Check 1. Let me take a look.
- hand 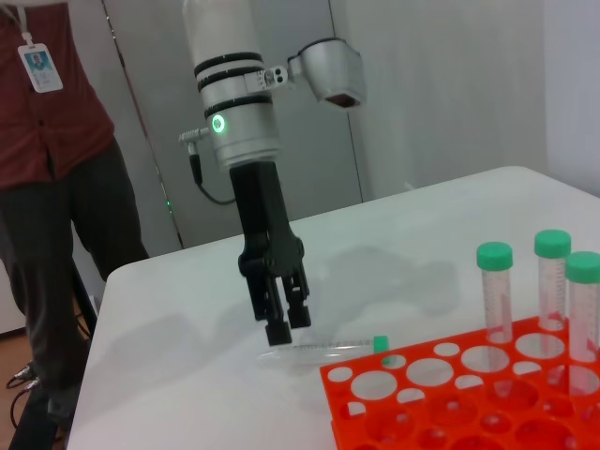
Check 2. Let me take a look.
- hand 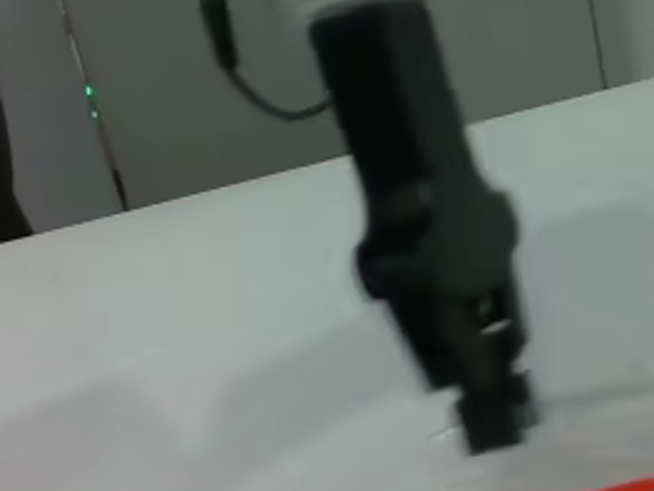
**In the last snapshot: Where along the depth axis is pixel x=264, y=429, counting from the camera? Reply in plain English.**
Pixel x=264, y=429 sits 27.3 inches from the camera.

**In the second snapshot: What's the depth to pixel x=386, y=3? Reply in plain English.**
In camera coordinates, pixel x=386, y=3 has a depth of 19.9 inches.

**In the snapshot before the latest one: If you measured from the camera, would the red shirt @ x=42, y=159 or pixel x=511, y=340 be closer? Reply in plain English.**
Between the red shirt @ x=42, y=159 and pixel x=511, y=340, the one more in the foreground is pixel x=511, y=340.

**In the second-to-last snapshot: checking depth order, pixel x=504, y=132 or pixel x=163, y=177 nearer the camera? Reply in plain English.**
Between pixel x=504, y=132 and pixel x=163, y=177, the one closer to the camera is pixel x=504, y=132.

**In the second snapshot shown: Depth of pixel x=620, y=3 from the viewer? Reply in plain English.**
The range from the camera to pixel x=620, y=3 is 66.8 inches.

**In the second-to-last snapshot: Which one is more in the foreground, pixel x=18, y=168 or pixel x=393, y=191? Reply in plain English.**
Comparing how far pixel x=18, y=168 and pixel x=393, y=191 are from the camera, the nearer is pixel x=18, y=168.

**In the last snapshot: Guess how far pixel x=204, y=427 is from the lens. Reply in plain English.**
The range from the camera to pixel x=204, y=427 is 27.8 inches.

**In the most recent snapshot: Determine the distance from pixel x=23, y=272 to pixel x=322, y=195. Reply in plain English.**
The vector from pixel x=23, y=272 to pixel x=322, y=195 has a length of 7.0 inches.

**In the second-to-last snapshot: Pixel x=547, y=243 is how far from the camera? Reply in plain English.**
Looking through the camera, pixel x=547, y=243 is about 16.4 inches away.

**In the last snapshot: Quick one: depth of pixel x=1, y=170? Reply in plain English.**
Relative to the camera, pixel x=1, y=170 sits at a depth of 58.0 inches.

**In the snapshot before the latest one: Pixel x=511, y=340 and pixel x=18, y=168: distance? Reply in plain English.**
distance from pixel x=511, y=340 to pixel x=18, y=168 is roughly 41.2 inches

